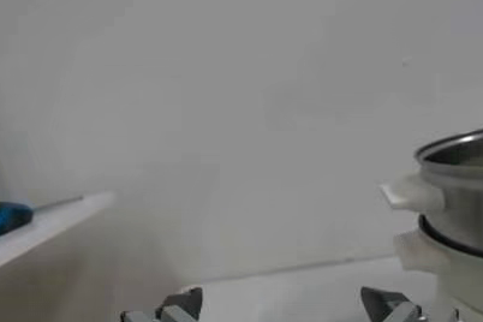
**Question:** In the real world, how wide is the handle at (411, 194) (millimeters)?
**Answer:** 48 mm

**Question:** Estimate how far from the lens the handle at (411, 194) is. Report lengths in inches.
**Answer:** 14.3 in

